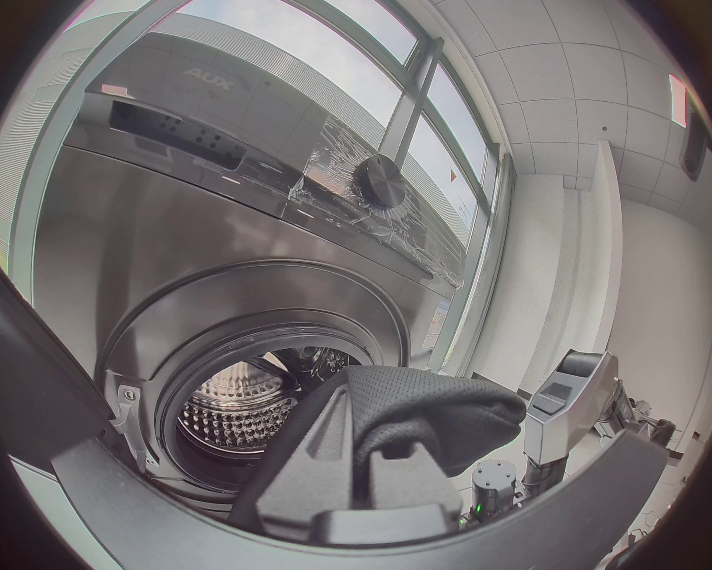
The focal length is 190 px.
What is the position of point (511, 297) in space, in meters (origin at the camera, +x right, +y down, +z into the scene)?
(1.757, 0.141, 1.807)

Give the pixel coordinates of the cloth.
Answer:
(438, 408)

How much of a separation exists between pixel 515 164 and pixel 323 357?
10.427 feet

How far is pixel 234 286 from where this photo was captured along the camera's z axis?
0.141 m

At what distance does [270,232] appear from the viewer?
14.4 centimetres

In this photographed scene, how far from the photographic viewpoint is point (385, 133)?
964 mm

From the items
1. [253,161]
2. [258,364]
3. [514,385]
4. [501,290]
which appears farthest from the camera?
[501,290]

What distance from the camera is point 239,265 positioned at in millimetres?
138

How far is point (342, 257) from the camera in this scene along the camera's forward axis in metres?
0.192

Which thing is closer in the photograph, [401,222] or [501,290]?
[401,222]

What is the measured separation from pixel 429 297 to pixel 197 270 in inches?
12.51

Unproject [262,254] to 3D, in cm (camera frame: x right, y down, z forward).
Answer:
(-7.5, -2.5, 14.6)

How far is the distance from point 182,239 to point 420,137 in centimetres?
151.9

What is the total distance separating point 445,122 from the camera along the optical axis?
3.817ft

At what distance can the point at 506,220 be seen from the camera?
1.936m

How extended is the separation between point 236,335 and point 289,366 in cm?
43.3

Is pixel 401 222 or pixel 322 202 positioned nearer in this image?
pixel 322 202

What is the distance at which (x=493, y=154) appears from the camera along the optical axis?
1829 mm
